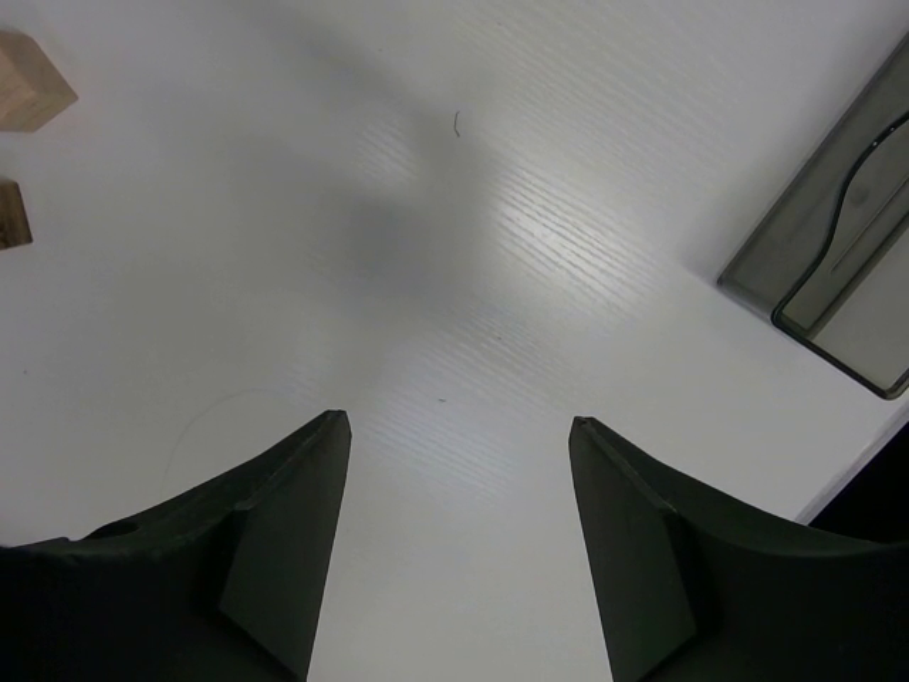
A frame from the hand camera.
If this photo were flipped top-to-bottom, on which side of centre would the small block at pixel 14,220 be: right or left? Return JSON.

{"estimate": "left"}

With a gradient filter shading the lower part of the frame, which of the tan cube at pixel 36,93 or the small block at pixel 14,220 receives heavier shading? Return JSON.

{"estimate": "the small block"}

